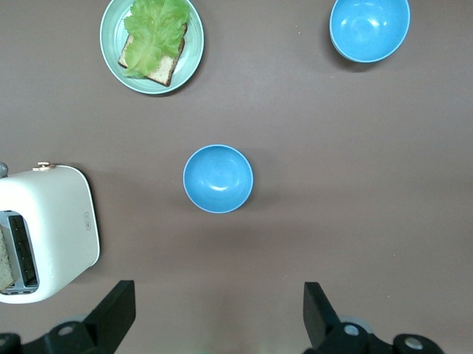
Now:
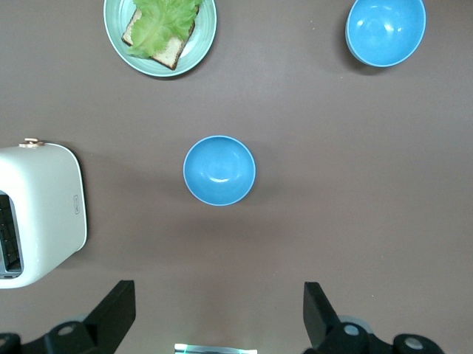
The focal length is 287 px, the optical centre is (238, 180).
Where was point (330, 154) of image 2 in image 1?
[329, 154]
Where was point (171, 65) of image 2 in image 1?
[165, 82]
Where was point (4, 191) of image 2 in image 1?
[18, 212]
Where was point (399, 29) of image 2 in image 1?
[385, 23]
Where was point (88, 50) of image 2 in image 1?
[89, 76]
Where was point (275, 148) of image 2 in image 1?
[272, 153]
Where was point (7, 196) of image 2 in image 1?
[21, 217]
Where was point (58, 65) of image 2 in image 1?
[64, 93]
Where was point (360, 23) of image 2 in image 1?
[344, 22]
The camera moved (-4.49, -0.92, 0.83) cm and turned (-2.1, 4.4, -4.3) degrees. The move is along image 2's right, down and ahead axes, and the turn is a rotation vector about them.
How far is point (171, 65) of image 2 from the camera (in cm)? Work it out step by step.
In image 1: (165, 82)
Lens distortion: small
Corrected for the turn = (165, 82) rotated by (2.1, -4.4, 4.3) degrees = (148, 62)
Parallax in x = 148 - 171 = -23 px
Pixels from centre = 148 - 238 = -90 px
Depth = (focal length * move right - pixels from centre * move ahead) / parallax = (287 * (-4.49) - (-90) * 0.83) / (-23) = (-1288.63 - (-74.7)) / (-23) = -1213.93 / (-23) = 52.8 cm
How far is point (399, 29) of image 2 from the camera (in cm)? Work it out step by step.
In image 1: (385, 23)
Lens distortion: small
Corrected for the turn = (385, 23) rotated by (2.1, -4.4, 4.3) degrees = (372, 26)
Parallax in x = 372 - 399 = -27 px
Pixels from centre = 372 - 238 = 134 px
Depth = (focal length * move right - pixels from centre * move ahead) / parallax = (287 * (-4.49) - 134 * 0.83) / (-27) = (-1288.63 - 111.22) / (-27) = -1399.85 / (-27) = 51.8 cm
